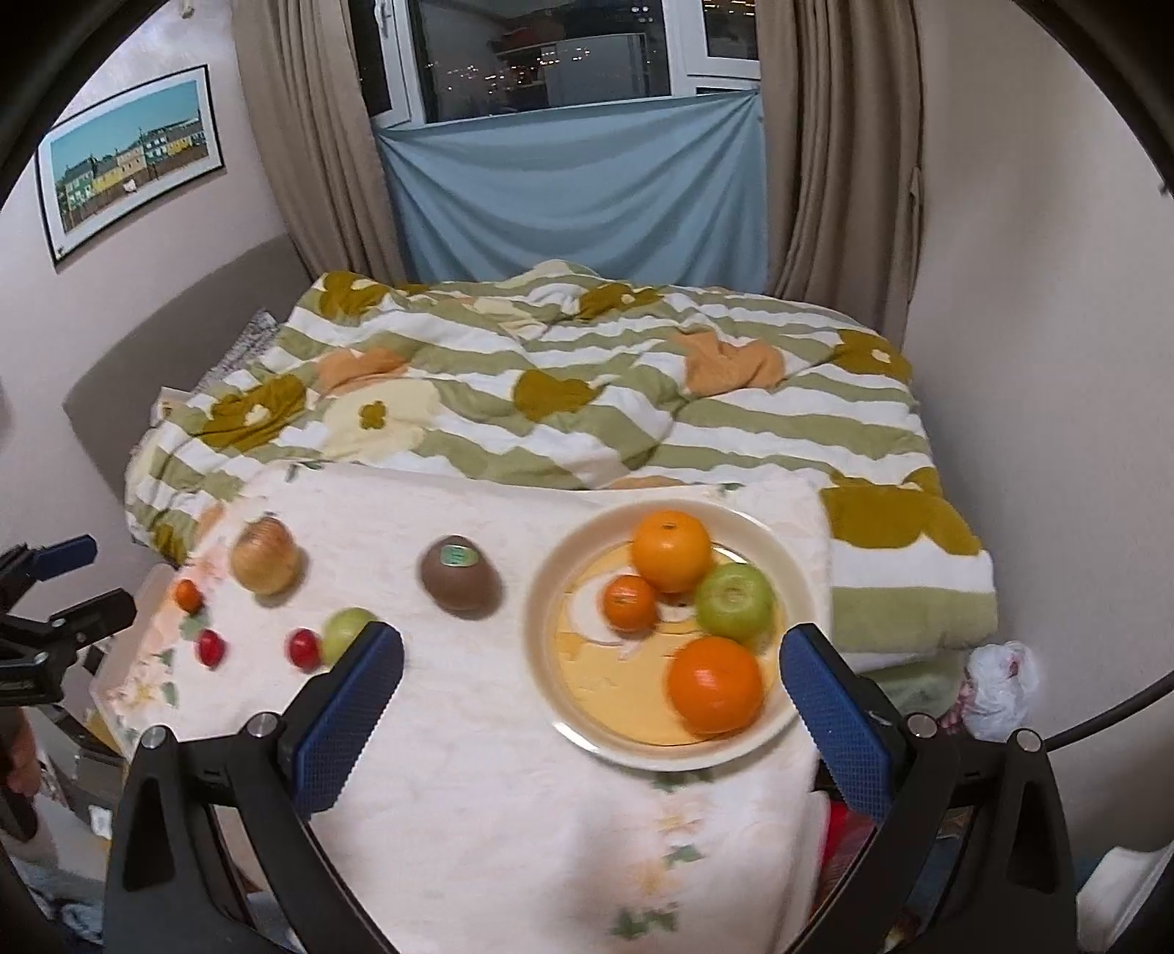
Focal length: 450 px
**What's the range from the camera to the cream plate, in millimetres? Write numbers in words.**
Three hundred sixteen millimetres

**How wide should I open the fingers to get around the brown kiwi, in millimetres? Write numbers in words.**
Sixty-eight millimetres

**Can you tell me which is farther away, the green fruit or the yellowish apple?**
The yellowish apple

